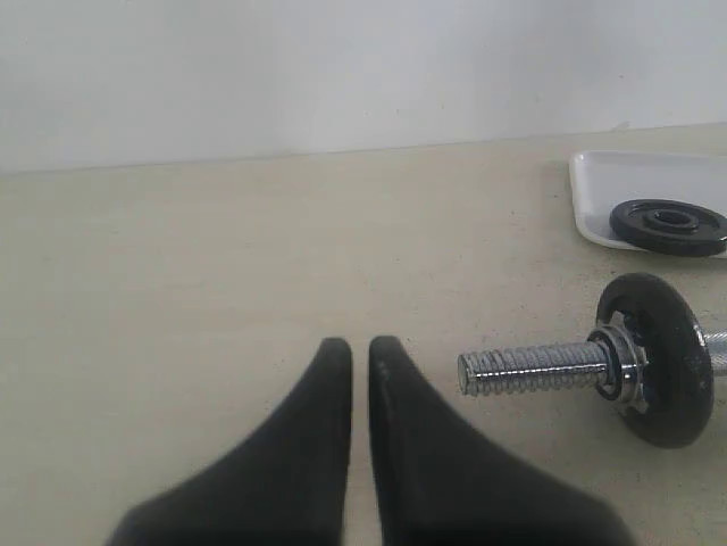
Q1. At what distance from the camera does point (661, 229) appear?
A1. 456 mm

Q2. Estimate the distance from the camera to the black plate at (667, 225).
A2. 455 mm

